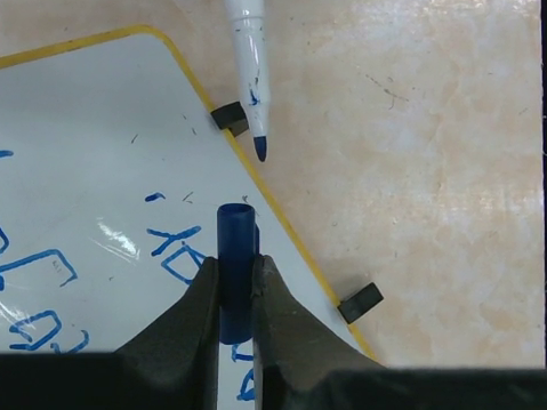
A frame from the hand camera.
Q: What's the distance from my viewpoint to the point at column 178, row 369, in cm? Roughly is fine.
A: About 7 centimeters from the camera.
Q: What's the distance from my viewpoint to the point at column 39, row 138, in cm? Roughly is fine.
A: About 25 centimeters from the camera.
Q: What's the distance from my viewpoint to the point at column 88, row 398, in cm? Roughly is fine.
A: About 3 centimeters from the camera.
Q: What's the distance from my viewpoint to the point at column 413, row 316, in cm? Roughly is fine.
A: About 34 centimeters from the camera.
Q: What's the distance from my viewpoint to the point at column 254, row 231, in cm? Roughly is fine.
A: About 14 centimeters from the camera.
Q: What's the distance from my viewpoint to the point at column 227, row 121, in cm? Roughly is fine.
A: About 31 centimeters from the camera.
